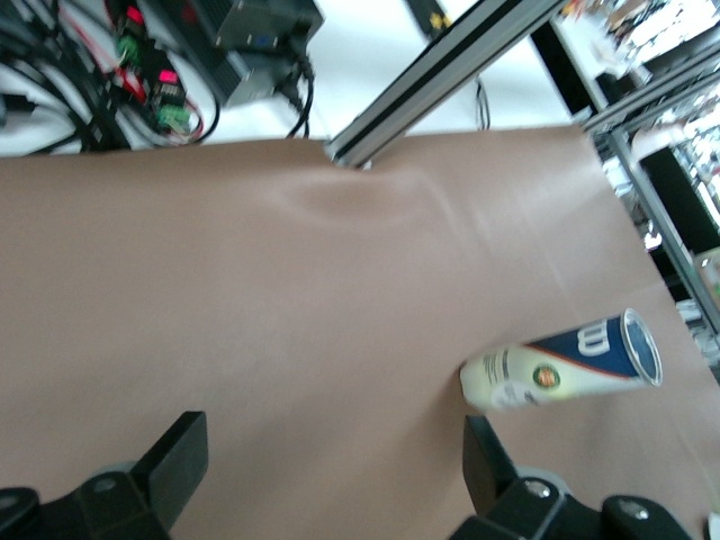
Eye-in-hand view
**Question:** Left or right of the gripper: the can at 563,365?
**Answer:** right

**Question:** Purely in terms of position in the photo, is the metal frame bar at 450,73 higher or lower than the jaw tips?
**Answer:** higher

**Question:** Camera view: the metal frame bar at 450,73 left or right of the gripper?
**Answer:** right

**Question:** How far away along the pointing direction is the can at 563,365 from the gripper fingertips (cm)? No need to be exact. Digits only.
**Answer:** 29

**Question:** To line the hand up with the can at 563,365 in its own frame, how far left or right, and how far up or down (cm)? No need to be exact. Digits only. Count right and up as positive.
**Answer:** [22, -6]

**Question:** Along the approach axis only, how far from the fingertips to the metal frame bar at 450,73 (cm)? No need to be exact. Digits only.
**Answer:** 28

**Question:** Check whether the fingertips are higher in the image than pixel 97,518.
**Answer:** yes

